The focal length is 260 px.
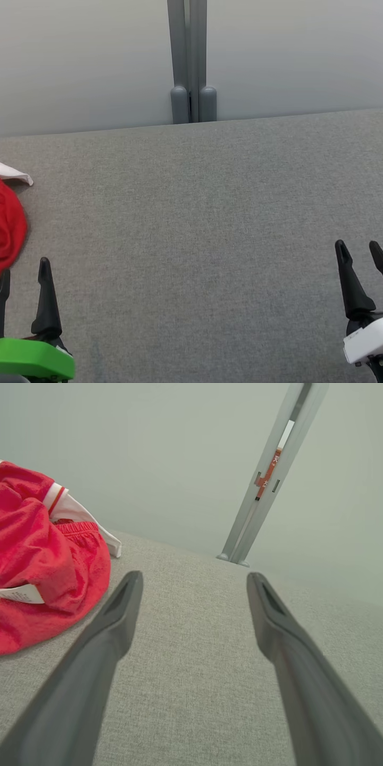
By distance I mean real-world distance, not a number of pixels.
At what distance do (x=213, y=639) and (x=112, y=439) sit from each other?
0.593 metres

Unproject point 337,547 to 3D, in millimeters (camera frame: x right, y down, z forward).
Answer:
(448, -85, 796)

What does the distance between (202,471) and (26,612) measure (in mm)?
590

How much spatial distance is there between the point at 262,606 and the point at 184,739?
17.4 centimetres

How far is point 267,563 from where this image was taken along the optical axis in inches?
32.76

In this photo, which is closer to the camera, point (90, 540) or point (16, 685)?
point (16, 685)

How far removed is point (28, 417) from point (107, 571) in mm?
602

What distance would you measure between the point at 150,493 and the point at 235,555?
0.322 meters

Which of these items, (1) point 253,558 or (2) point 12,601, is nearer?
(2) point 12,601

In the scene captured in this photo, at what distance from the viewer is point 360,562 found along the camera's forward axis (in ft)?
2.706

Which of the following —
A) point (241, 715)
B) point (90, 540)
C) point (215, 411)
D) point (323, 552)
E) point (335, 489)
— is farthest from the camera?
point (323, 552)

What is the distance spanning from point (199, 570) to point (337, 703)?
37.3 cm

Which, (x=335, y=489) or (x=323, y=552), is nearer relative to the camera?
(x=335, y=489)

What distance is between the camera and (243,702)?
249 millimetres

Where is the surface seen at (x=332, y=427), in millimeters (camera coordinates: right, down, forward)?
(347, -363, 623)

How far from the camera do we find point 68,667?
6.5cm

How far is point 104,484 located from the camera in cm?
71.1

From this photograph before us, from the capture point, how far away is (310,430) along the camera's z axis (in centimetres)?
62.9

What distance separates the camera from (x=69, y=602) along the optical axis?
24.4cm

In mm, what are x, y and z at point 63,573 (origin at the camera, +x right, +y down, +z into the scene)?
(-114, -1, 228)

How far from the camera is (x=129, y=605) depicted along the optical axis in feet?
0.284

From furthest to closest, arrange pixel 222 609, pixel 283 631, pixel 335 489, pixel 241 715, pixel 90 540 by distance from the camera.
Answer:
1. pixel 335 489
2. pixel 222 609
3. pixel 90 540
4. pixel 241 715
5. pixel 283 631

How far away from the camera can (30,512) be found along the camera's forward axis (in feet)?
0.788
